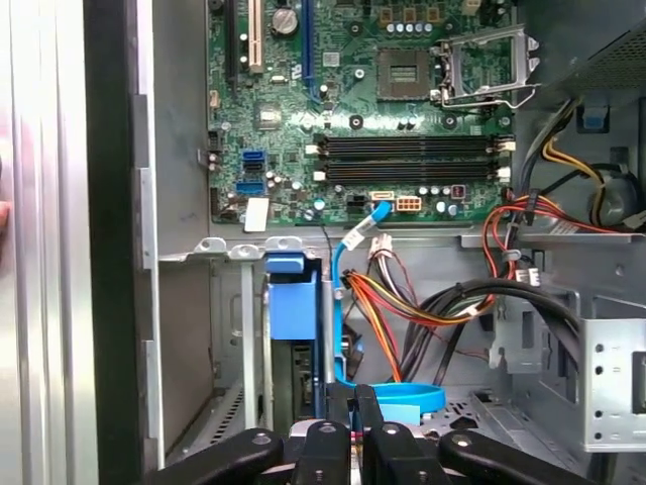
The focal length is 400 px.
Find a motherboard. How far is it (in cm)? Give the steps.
Pixel: (330, 123)
Edges: (209, 113), (512, 113)
Size in the image = 512 - 209 = 303 px
True size ≈ 24.6 cm
Distance from the camera = focal length × true size / size in the image = 400 × 24.6 / 303 = 32.5 cm
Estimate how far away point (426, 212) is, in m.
0.33
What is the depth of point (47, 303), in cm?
35.3
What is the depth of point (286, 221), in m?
0.33
